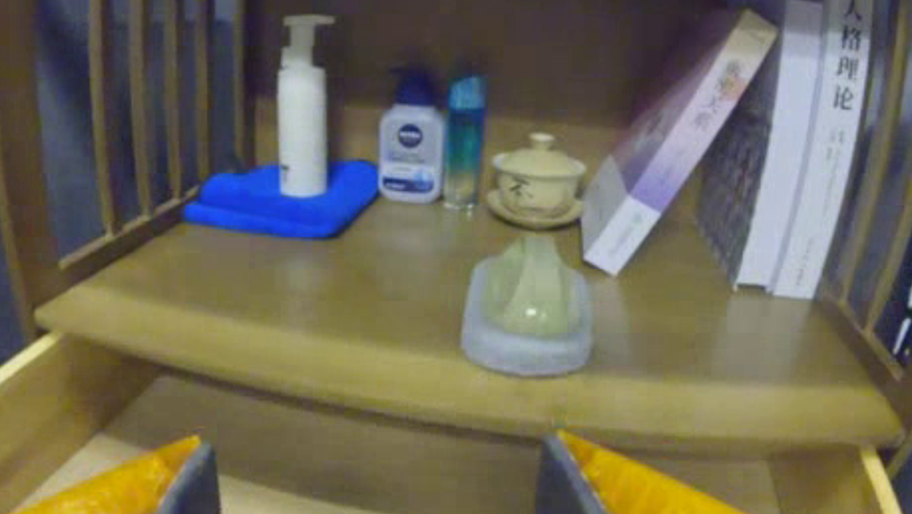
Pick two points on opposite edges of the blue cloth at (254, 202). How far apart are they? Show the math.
Real size ~ 16.3 cm
Opposite edges: (189, 204), (372, 199)
Size in pixels = sqrt((372 - 189)**2 + (204 - 199)**2) = 183 px
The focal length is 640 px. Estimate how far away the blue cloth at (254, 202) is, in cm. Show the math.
Depth = focal length * real size / size in pixels = 640 * 16.3 / 183 = 57.0 cm
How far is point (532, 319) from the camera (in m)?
0.329
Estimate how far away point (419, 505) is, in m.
0.357
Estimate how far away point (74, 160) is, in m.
1.073
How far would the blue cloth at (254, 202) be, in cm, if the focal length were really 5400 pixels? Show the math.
Depth = focal length * real size / size in pixels = 5400 * 16.3 / 183 = 481.0 cm
